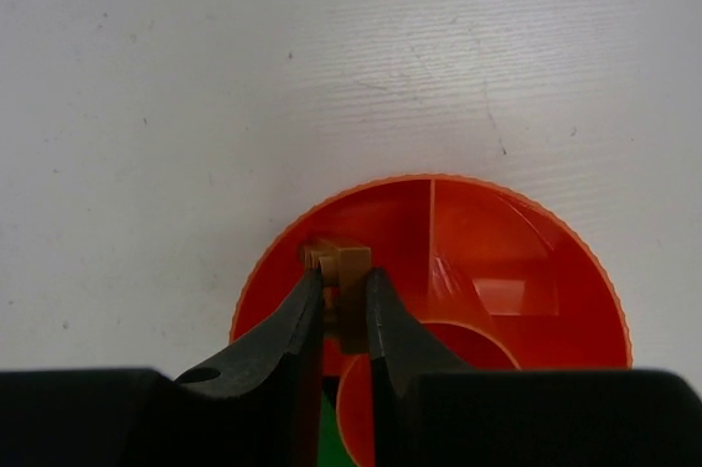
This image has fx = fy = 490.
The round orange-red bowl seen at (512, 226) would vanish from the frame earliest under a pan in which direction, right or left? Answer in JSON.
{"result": "left"}
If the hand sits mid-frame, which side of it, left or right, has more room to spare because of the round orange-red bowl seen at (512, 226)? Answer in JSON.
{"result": "left"}
